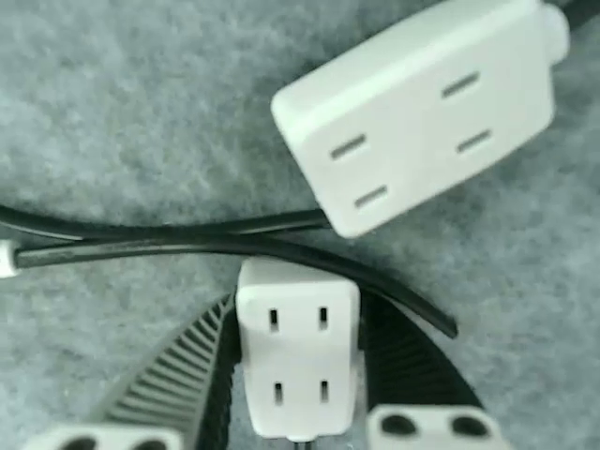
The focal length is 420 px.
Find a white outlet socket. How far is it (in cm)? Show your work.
Location: (298, 367)
Edges: (242, 348), (357, 353)
Apparent size = √((357 - 242)² + (353 - 348)²) = 115 px
Real size ≈ 3.0 cm
Depth = focal length · real size / apparent size = 420 · 3.0 / 115 = 11.0 cm
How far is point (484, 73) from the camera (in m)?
0.07
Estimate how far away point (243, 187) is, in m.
0.11
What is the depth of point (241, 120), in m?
0.10
